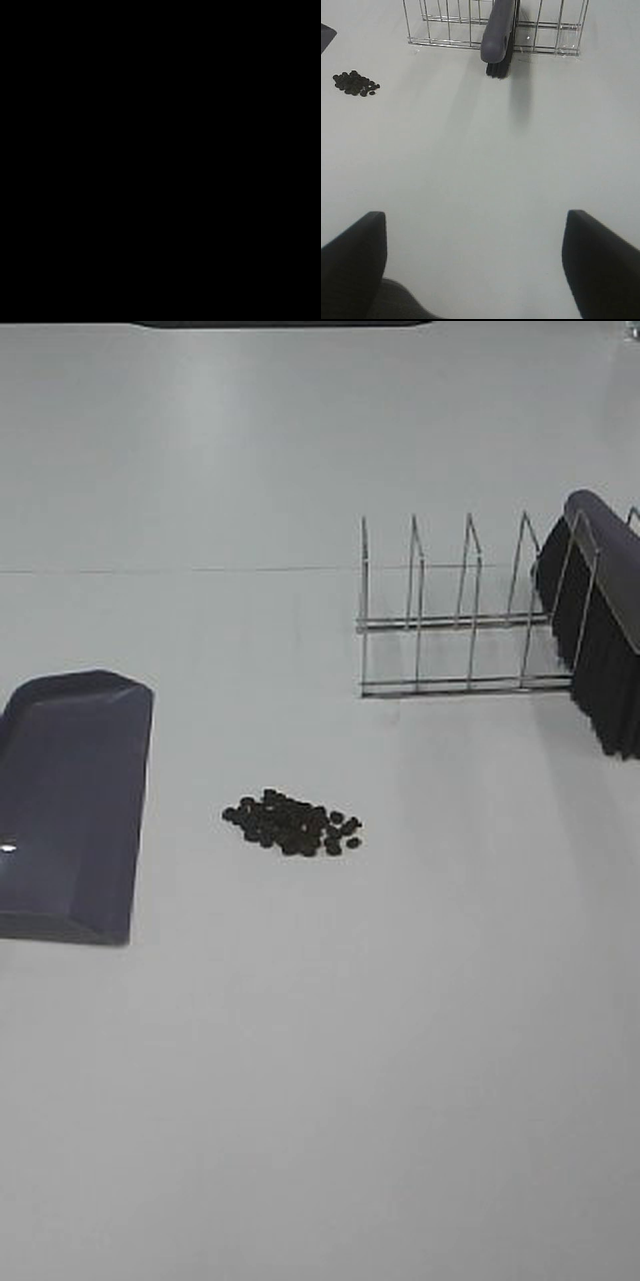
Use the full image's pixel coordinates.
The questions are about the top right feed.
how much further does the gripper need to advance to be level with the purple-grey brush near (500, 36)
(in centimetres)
27.8 centimetres
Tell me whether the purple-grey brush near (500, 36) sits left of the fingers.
no
